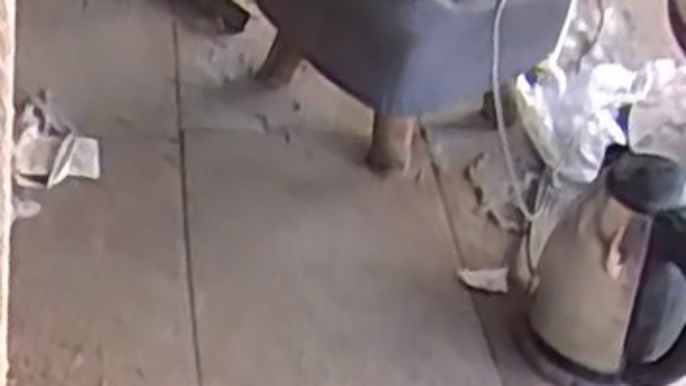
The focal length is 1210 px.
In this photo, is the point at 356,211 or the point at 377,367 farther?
the point at 356,211

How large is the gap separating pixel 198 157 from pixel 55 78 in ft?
0.632

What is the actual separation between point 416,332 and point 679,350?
0.856 feet

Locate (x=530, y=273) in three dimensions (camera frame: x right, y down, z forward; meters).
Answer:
(0.195, 0.083, 1.262)

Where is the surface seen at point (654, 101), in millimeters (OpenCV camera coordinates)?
(386, -114, 1508)

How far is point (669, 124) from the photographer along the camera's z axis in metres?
1.500

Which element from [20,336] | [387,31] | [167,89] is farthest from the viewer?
[167,89]

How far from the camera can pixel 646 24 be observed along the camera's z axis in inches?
65.31

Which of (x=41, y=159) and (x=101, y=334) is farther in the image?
(x=41, y=159)

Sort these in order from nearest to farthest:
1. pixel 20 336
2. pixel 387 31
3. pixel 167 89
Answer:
pixel 20 336
pixel 387 31
pixel 167 89

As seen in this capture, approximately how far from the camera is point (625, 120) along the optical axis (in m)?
1.475

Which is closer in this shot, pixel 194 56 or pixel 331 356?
pixel 331 356

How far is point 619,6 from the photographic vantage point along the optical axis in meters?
1.721

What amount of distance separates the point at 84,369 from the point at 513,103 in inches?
24.23

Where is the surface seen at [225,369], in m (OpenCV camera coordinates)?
(-0.113, 0.169, 1.158)

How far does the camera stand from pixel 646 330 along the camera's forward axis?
1112 mm

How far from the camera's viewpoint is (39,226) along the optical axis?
1.269 meters

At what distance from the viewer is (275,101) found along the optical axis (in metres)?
1.474

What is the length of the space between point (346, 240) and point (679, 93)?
502 mm

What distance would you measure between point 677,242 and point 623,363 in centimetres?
16.6

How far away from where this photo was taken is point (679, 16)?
128.7cm

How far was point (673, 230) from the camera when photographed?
105.5 cm

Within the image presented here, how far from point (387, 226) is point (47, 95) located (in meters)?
0.422
